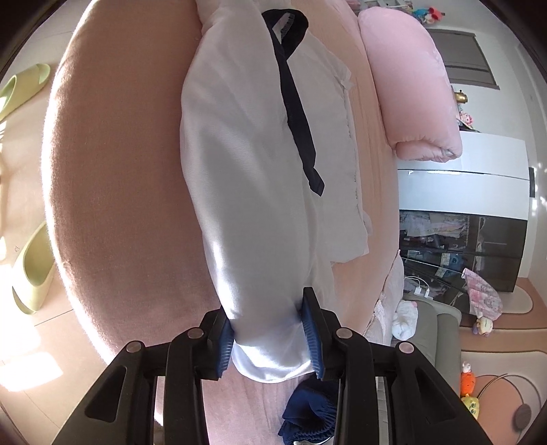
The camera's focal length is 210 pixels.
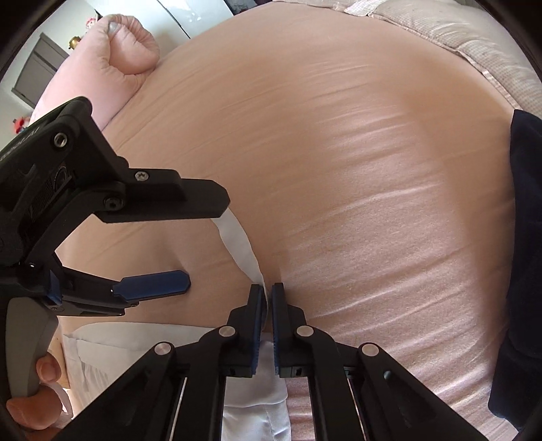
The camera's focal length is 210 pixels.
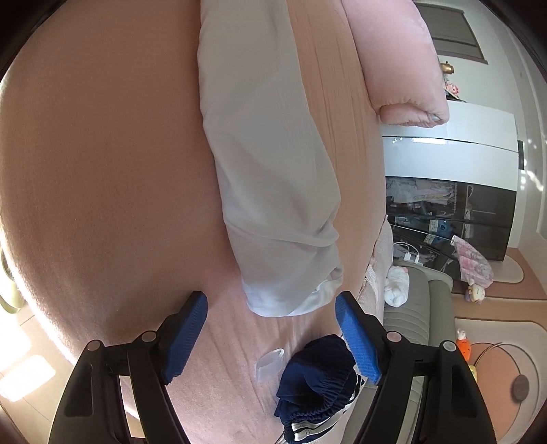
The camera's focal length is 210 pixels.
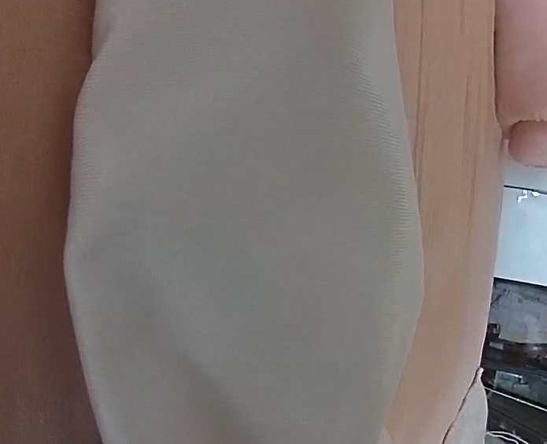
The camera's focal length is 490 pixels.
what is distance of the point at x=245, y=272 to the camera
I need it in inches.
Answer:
3.0
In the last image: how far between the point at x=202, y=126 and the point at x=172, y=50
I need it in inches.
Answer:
0.5
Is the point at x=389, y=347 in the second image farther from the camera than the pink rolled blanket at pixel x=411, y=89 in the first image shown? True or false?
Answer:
false
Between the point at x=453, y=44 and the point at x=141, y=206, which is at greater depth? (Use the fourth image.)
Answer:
point at x=453, y=44
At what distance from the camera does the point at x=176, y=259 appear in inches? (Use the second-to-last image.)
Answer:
4.1
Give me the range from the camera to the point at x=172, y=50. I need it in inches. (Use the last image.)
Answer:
2.9
